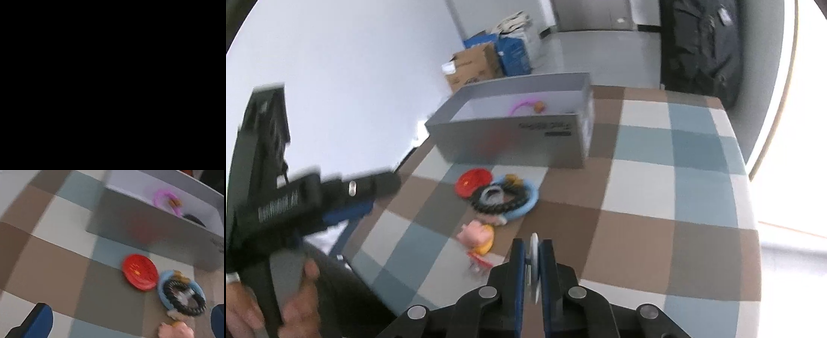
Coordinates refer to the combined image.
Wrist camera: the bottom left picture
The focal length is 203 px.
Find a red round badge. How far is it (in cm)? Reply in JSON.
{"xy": [139, 272], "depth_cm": 20.3}
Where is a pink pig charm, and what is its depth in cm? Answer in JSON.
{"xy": [178, 332], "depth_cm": 16.8}
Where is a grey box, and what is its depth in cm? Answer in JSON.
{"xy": [164, 230], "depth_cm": 20.0}
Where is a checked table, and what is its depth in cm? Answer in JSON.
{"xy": [33, 264], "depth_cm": 16.4}
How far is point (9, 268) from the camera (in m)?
0.15
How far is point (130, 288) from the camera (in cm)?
19.4
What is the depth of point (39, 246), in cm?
17.6
